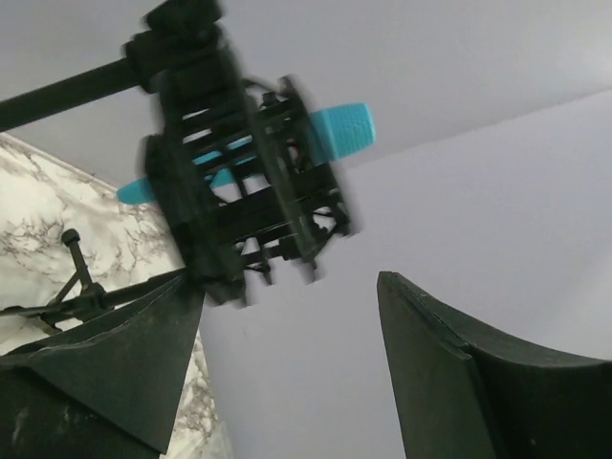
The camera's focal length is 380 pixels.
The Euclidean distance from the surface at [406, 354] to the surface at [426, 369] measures 1.7 centimetres.
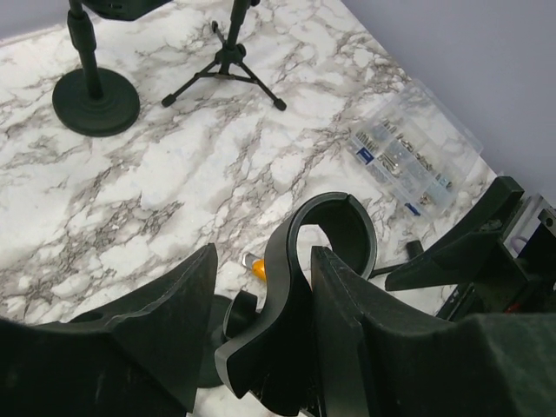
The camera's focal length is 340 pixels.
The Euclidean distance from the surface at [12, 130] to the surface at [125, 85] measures 15.5 centimetres.
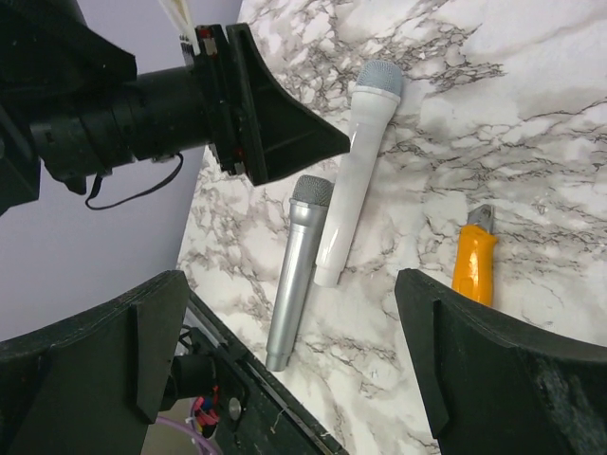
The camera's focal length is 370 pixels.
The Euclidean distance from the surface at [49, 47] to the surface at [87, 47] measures 1.8 centimetres.
